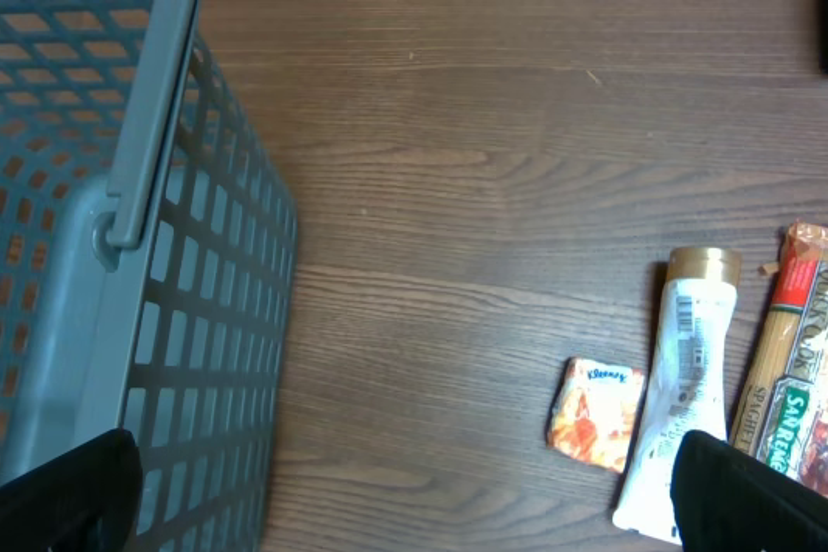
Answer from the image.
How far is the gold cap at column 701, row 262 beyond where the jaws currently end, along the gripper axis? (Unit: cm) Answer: about 26.1 centimetres
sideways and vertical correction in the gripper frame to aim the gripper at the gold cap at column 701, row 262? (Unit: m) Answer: 0.219 metres right; 0.076 metres down
